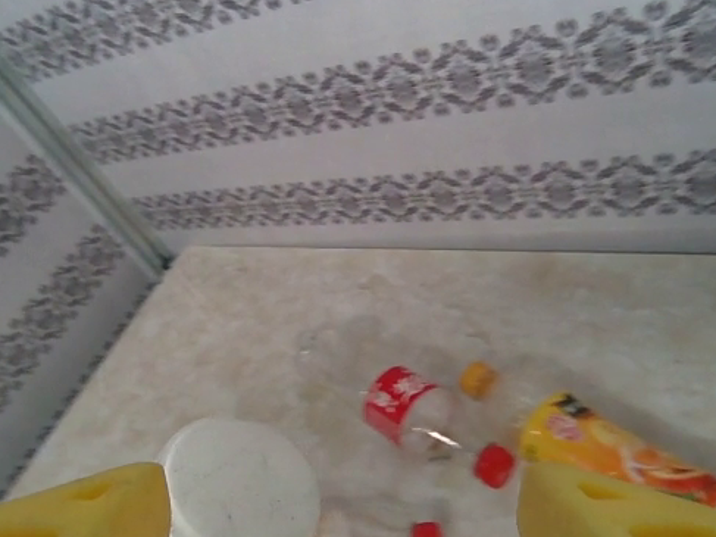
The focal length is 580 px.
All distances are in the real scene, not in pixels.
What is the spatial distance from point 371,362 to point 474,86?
0.935 ft

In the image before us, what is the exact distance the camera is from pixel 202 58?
1.957ft

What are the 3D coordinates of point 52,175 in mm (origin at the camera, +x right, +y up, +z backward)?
(-426, 129, -790)

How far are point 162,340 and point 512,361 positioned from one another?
460mm

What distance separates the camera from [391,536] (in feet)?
1.529

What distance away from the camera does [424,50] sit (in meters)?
0.500

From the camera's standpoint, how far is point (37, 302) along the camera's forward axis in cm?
77.5

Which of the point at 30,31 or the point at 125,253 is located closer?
the point at 30,31

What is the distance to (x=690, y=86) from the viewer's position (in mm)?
441

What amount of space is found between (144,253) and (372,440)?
0.544m

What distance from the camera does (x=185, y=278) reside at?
838 mm

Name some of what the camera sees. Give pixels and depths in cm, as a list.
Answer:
- red-labelled bottle [400, 403]: 47.4 cm

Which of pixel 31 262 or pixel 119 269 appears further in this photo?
pixel 119 269

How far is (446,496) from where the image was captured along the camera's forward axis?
0.471 meters

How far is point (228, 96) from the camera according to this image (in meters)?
0.624

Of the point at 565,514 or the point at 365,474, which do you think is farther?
the point at 365,474

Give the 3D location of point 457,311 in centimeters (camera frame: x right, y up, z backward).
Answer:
(10.2, -4.4, -59.8)

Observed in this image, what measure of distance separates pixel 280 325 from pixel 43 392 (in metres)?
0.371
